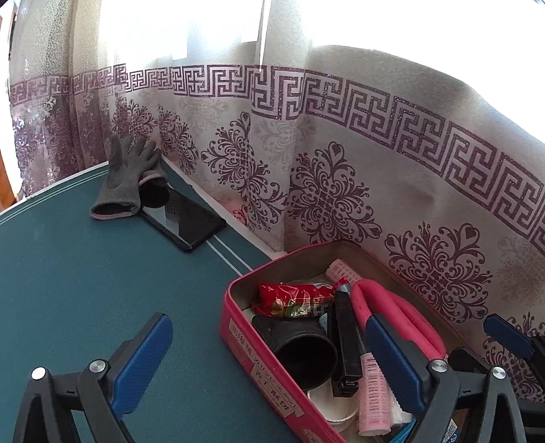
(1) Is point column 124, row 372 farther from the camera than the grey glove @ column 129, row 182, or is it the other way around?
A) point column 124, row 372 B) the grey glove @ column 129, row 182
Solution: B
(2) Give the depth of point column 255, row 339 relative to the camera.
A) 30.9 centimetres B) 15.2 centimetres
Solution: B
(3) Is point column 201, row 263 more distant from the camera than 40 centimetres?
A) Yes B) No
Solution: B
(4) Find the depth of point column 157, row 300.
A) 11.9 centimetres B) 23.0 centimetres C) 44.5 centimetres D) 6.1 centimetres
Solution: B
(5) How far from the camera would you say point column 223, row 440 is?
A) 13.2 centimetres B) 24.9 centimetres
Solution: A
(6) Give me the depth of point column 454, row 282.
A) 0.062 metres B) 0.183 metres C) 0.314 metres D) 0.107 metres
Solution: B
